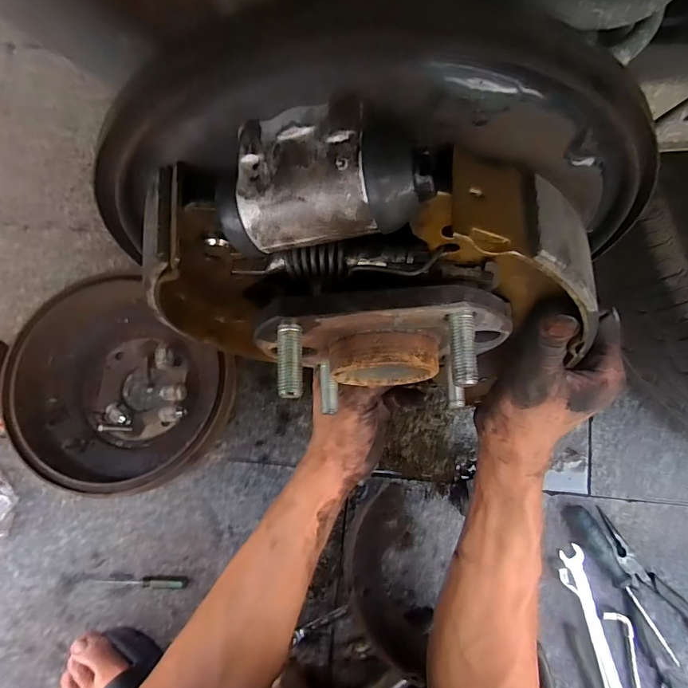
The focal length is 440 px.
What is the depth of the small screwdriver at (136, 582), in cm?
54.1
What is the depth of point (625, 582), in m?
0.507
